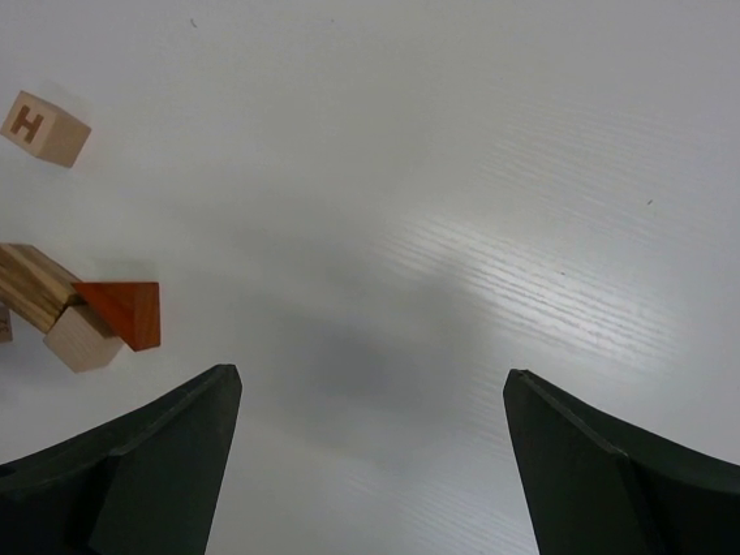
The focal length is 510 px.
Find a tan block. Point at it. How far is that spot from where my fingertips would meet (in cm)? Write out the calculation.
Where the fingertips would meet: pixel (367, 383), depth ≈ 14.9 cm
Tan block: pixel (52, 136), depth ≈ 30.5 cm
Forward = object depth - fingertip depth = 30.5 - 14.9 = 15.6 cm
Right of the fingertips ≈ -19.2 cm
Down from the fingertips ≈ -12.5 cm
Straight-line distance = √(forward² + right² + down²) = √(15.6² + (-19.2)² + (-12.5)²) = 27.7 cm
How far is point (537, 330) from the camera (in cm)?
30.1
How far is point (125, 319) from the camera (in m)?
0.303
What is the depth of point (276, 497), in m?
0.327
